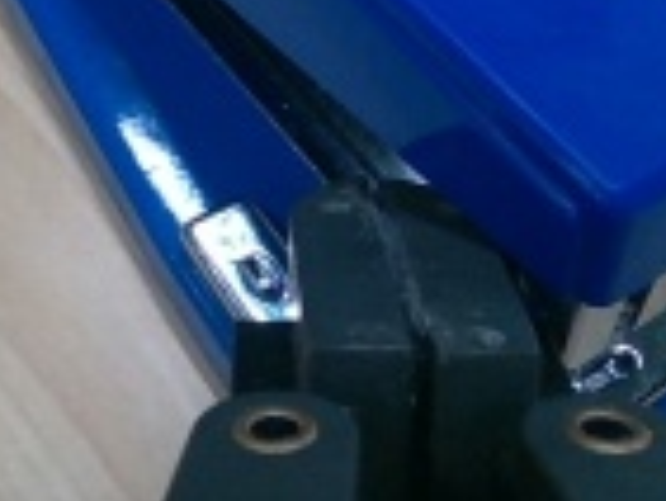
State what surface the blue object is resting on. The blue object is on a pale surface that looks like wood.
Could you estimate how far the spot at pixel [257, 243] is from the camera? I need it in cm. Round it. Number only. 11
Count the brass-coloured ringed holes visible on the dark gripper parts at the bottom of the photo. Two
The stapler at [408, 35] — depth? I need it in cm. Round it. Number only. 9
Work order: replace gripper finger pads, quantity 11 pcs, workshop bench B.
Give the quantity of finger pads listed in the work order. The work order lists 11 pcs of gripper finger pads.
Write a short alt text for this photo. Dark gripper at a shiny blue object
Is the spot at pixel [96, 134] further back in the scene than the spot at pixel [540, 437]? Yes
Of the spot at pixel [87, 73] and the spot at pixel [333, 25], which is a longer way from the camera? spot at pixel [87, 73]
